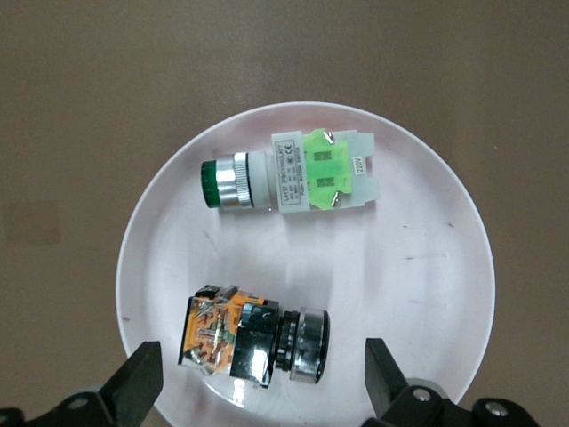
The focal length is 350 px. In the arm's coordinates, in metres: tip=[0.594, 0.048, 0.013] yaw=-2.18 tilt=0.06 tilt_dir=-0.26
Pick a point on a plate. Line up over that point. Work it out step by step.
Plate: pixel (397, 267)
Going straight down, the gripper lands at: (265, 347)
Offset right in the image ~ 0.069 m
Offset up in the image ~ 0.034 m
Image right, in the arm's axes = (cos(yaw), sin(yaw)) = (cos(-2.18), sin(-2.18)) = (-0.572, -0.820)
Image up, in the arm's axes = (-sin(yaw), cos(yaw)) = (0.820, -0.572)
Move = offset right * image right + offset up * image up = 0.069 * (-0.572, -0.820) + 0.034 * (0.820, -0.572) = (-0.012, -0.076) m
Target = tip + move = (0.594, 0.048) + (-0.012, -0.076) = (0.582, -0.028) m
Length of the move = sqrt((-0.012)**2 + (-0.076)**2) = 0.077 m
Already lined up (within 0.02 m)? 0.077 >= 0.02, so no
